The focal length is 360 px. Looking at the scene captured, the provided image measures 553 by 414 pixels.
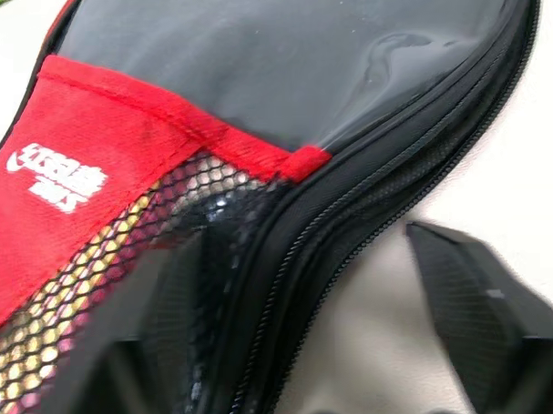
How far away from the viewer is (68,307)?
9.6 cm

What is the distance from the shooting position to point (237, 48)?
0.407 feet

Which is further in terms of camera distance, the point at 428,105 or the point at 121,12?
the point at 121,12

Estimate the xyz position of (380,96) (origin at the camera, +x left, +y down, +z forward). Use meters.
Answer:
(-0.031, -0.033, 0.106)

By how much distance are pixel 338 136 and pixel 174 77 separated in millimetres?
61

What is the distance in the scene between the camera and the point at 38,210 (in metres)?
0.112

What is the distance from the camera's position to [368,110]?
104mm

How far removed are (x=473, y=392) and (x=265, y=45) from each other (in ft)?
0.385

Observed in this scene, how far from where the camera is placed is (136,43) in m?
0.131

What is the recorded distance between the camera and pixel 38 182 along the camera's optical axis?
116mm

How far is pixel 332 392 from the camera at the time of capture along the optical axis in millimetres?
99

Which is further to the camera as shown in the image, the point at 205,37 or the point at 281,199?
the point at 205,37

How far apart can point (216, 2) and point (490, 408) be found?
149 mm

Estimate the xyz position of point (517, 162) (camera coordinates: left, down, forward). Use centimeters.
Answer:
(-7.4, -1.4, 10.9)

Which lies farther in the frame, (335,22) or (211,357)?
(335,22)

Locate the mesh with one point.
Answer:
(84, 287)

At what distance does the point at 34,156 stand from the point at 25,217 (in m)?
0.023

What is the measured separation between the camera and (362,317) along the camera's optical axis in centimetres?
10.3
